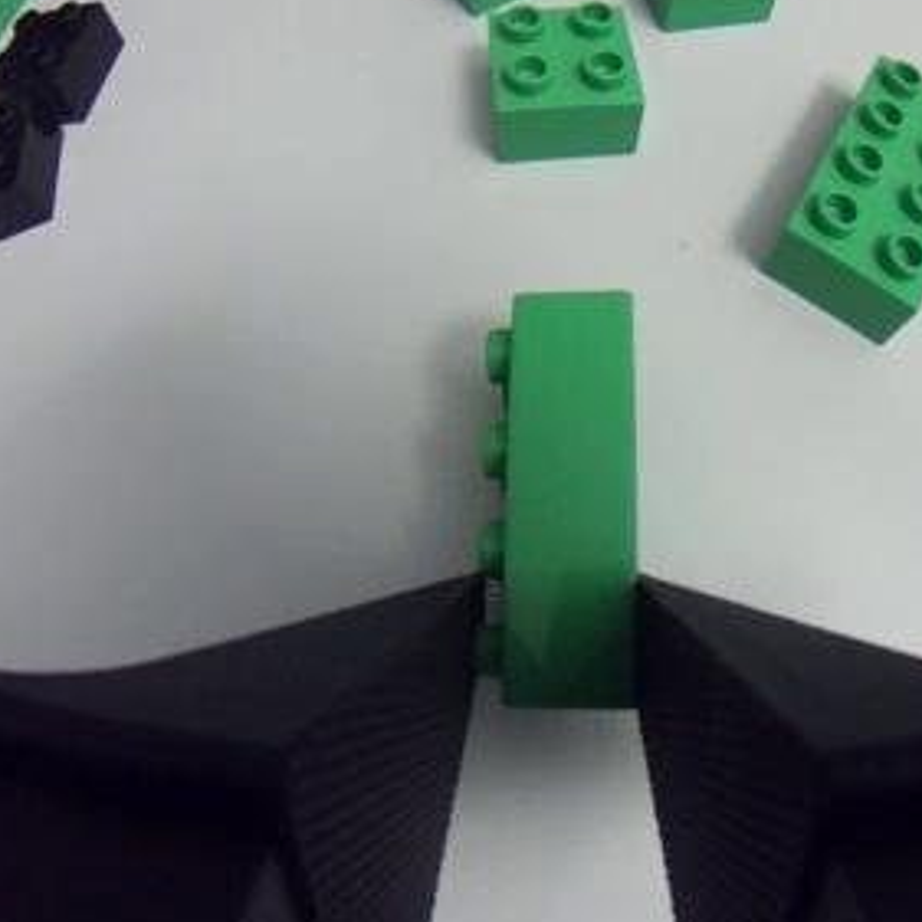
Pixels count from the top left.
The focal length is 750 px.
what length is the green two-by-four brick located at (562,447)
2.4 inches

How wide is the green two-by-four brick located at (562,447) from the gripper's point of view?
0.7 inches

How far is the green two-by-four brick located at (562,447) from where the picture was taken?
4.3 inches

